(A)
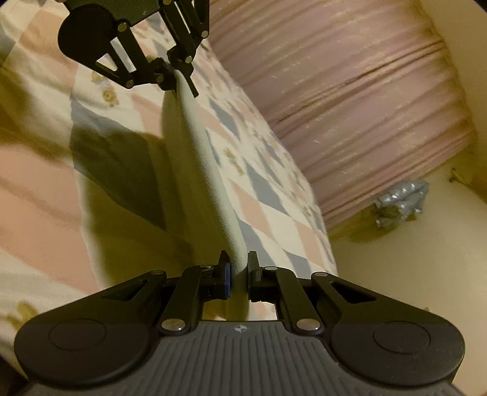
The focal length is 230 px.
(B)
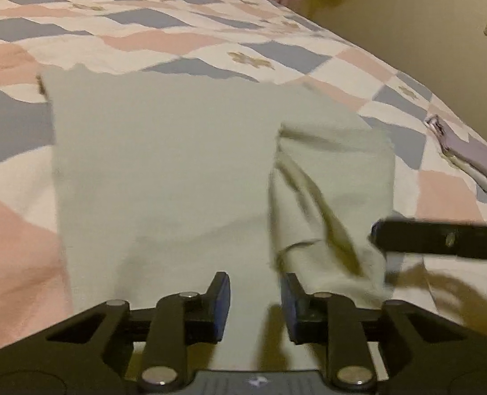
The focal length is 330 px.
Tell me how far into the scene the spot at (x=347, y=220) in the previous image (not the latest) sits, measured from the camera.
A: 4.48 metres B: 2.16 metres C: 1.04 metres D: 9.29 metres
B: 2.16 metres
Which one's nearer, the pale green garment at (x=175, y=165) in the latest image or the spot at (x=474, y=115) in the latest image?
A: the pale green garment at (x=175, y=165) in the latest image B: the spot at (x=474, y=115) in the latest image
A: the pale green garment at (x=175, y=165) in the latest image
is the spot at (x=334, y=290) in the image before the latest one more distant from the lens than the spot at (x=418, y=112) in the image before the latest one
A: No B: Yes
A: No
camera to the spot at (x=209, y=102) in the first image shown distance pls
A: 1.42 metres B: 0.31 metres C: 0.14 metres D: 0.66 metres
D: 0.66 metres
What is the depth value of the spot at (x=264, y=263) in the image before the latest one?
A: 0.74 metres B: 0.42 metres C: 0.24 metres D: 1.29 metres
B: 0.42 metres
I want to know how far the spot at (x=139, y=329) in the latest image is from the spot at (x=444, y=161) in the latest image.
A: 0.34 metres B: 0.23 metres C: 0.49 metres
C: 0.49 metres
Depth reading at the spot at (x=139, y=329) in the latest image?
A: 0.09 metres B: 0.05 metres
A: 0.09 metres
